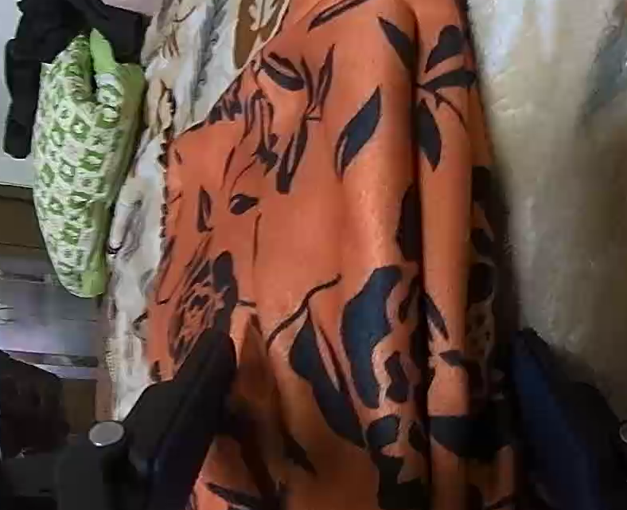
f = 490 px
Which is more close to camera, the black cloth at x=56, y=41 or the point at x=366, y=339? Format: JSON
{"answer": "point at x=366, y=339"}
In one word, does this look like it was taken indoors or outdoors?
Indoors
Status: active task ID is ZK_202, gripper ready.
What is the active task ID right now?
The active task ID is ZK_202.
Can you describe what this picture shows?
An orange cloth with black leaf-like patterns lies between two dark gripper jaws, with a green and white patterned pillow-like item and some black fabric at the upper left.
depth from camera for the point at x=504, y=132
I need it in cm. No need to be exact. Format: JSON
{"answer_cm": 12}
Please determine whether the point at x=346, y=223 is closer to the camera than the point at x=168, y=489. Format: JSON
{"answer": false}
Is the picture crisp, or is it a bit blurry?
It is a bit blurry, with soft detail throughout.
